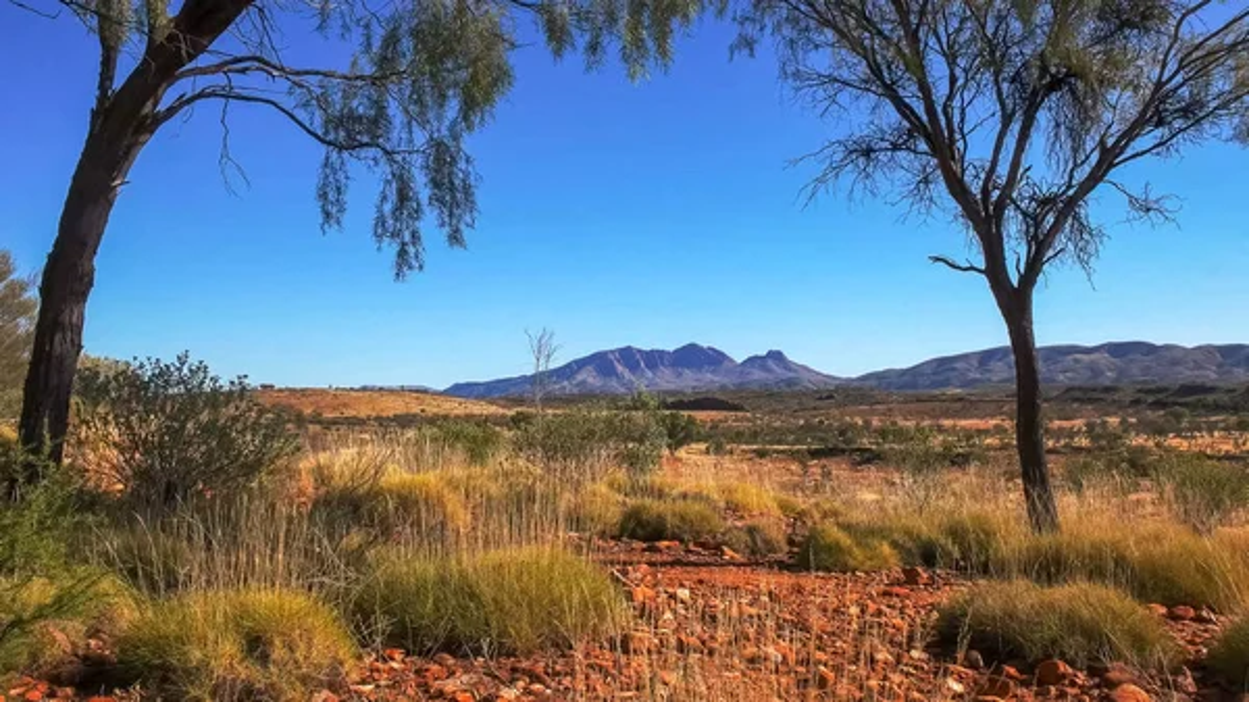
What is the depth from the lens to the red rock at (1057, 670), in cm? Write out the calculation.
Opposite edges: (1034, 673), (1075, 673)
Actual size across the line of sight ~ 24.0 cm
Size in pixels = 1075 - 1034 = 41 px
Focal length ~ 950 px
Distance = focal length * actual size / size in pixels = 950 * 24.0 / 41 = 556.1 cm
